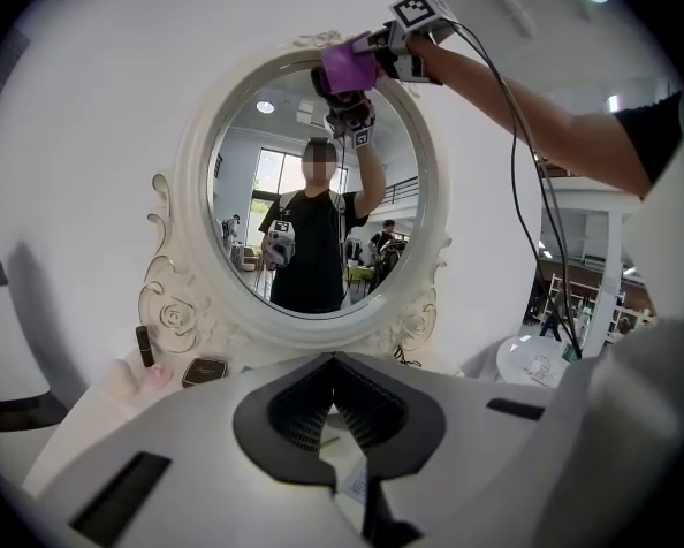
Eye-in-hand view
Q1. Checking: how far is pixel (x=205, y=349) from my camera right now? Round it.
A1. 25 centimeters

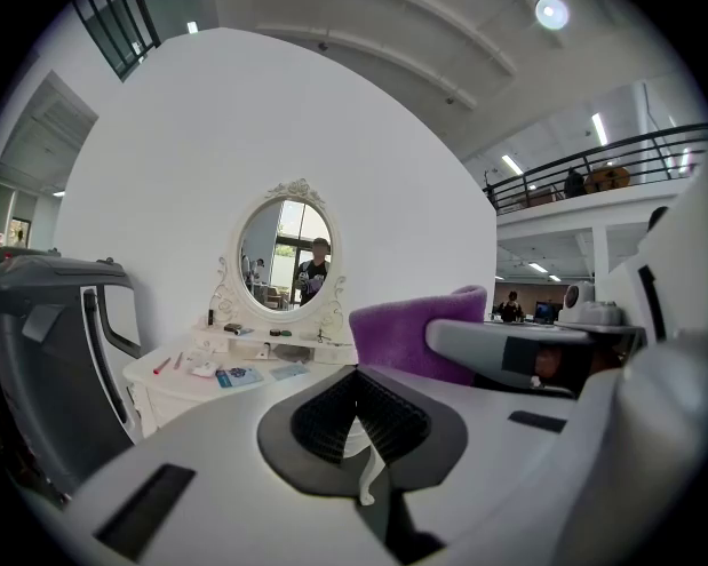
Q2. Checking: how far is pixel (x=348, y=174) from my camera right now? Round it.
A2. 85 centimeters

